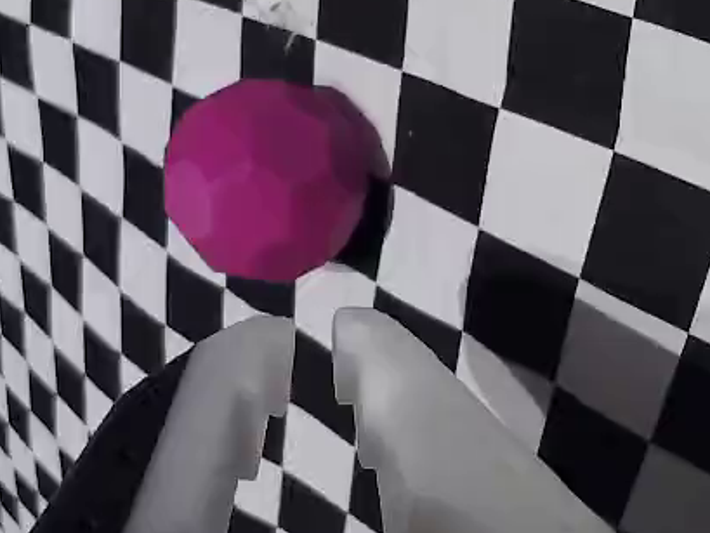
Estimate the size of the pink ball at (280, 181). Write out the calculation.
Real span ≈ 3.3 cm
Edge pixels: (165, 163), (365, 195)
Span in the image = √((365 - 165)² + (195 - 163)²) = 203 px
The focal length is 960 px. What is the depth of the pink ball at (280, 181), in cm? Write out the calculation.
Depth = focal length × real span / span in the image = 960 × 3.3 / 203 = 15.6 cm
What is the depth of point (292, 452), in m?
0.206
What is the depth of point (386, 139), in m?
0.161
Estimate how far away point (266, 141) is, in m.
0.146
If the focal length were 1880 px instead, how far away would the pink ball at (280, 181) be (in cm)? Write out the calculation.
Depth = focal length × real span / span in the image = 1880 × 3.3 / 203 = 30.6 cm
